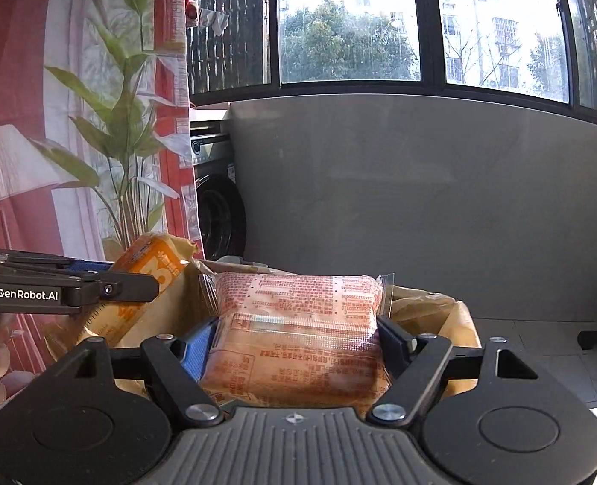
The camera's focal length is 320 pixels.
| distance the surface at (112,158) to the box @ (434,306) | 61.5 cm. |
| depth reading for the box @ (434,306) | 23.5 cm. |
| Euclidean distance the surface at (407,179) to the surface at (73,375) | 131.5 cm. |
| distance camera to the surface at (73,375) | 6.3 cm. |
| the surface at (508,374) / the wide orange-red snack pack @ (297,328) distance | 7.7 cm. |
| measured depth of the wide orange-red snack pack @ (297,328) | 11.9 cm. |
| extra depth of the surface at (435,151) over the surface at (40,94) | 79.7 cm. |
